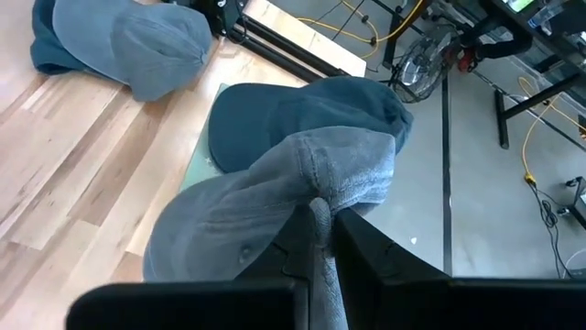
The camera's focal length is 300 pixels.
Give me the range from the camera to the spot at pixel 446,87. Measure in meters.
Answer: 2.734 meters.
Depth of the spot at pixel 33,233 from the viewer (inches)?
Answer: 14.9 inches.
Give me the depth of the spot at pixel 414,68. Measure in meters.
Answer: 1.983 meters.
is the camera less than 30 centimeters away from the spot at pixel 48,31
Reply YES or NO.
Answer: NO.
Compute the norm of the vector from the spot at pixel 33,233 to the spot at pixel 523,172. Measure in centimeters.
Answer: 337.4 centimeters.
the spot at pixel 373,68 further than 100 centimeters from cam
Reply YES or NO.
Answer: YES.
